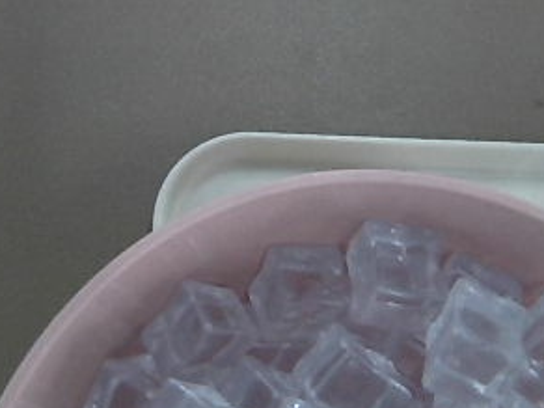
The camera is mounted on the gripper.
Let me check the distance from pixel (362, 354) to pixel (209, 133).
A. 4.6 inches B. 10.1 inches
A
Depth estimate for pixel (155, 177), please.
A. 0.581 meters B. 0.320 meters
B
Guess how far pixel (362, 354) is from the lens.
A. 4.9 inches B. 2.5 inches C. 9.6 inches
C
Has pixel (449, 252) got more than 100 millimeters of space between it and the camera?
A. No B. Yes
B
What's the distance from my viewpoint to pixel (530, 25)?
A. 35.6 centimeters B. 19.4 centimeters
A
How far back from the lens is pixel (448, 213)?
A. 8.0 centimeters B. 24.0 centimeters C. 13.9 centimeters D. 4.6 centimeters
B
